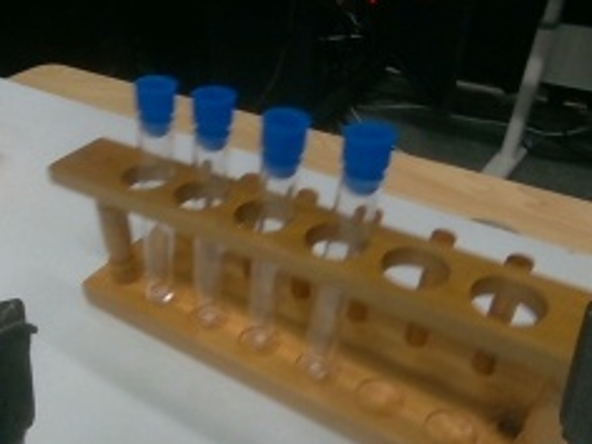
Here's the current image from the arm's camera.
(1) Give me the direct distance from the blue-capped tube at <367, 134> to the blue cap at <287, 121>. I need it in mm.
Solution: 27
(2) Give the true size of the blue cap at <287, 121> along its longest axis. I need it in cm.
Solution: 2.2
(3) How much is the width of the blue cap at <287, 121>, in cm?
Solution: 1.5
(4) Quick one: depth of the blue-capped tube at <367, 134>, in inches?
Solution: 6.7
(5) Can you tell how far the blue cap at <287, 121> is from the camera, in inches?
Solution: 7.0
